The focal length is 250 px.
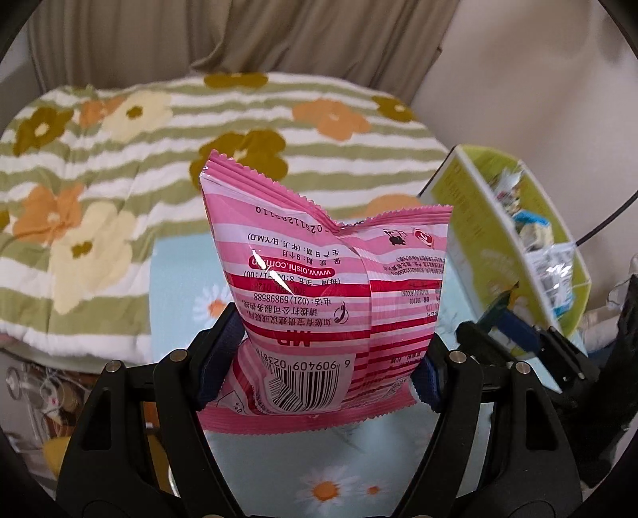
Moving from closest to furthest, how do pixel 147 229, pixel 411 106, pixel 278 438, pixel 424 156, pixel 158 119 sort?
pixel 278 438
pixel 147 229
pixel 158 119
pixel 424 156
pixel 411 106

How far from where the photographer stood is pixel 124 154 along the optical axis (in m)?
0.506

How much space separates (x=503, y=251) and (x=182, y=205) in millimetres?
566

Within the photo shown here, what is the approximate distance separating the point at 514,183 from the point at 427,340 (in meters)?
0.458

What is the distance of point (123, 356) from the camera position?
0.909ft

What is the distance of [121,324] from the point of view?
29.1 centimetres

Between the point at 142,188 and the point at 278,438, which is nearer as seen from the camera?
the point at 278,438

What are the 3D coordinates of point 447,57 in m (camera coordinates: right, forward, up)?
(0.690, 0.902, 1.004)

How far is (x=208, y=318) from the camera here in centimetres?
21.4

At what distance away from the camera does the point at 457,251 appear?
1.056 feet

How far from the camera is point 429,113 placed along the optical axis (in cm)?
115.1

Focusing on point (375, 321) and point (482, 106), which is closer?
point (375, 321)

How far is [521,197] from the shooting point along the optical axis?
383 mm

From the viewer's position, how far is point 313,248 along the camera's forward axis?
0.069m

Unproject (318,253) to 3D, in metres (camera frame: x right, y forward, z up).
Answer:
(0.000, 0.068, -0.003)

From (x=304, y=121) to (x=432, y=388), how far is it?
2.765 ft

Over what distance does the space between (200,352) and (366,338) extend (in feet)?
0.177

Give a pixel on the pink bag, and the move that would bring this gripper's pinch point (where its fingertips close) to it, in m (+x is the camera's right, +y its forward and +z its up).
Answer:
[327,303], offset (0.002, -0.068, 0.019)
